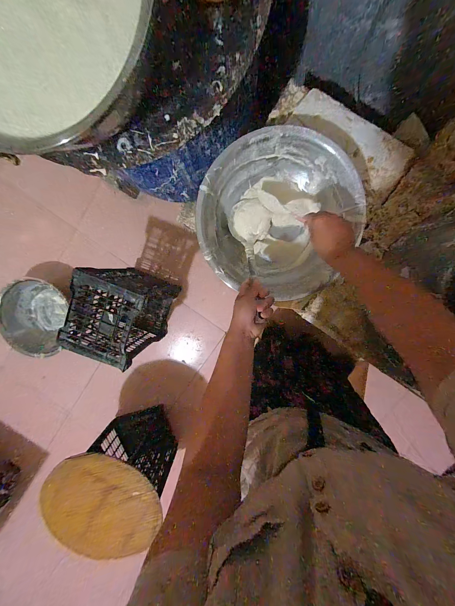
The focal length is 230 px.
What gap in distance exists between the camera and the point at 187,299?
4.204 ft

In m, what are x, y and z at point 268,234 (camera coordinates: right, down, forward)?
(0.111, -0.187, 0.626)

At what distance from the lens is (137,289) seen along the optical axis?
120.4cm

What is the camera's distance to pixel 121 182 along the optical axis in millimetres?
1071

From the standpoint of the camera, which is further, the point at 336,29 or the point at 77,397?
the point at 77,397

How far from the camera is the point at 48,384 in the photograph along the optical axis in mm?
1277

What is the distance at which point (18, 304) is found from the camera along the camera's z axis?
47.70 inches

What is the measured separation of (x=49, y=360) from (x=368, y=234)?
5.231 feet

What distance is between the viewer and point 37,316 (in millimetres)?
1317

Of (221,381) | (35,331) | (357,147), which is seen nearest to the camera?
(221,381)

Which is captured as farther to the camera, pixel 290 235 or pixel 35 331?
pixel 35 331

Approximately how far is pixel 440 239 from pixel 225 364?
556 millimetres

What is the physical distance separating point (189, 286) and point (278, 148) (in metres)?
0.840

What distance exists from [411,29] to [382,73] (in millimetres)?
83

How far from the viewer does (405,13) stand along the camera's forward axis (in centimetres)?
50.5

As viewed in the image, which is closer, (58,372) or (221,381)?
(221,381)

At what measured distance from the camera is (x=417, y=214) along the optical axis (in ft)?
1.871

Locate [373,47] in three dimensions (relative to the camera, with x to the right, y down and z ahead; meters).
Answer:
(0.365, -0.639, 0.573)

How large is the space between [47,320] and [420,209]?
5.806 feet

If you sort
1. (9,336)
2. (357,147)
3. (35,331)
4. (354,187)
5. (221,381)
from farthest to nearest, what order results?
1. (35,331)
2. (9,336)
3. (357,147)
4. (354,187)
5. (221,381)

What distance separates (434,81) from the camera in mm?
550

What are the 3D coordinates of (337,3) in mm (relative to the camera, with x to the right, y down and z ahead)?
(264, -721, 550)

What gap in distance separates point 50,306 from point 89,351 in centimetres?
73.1
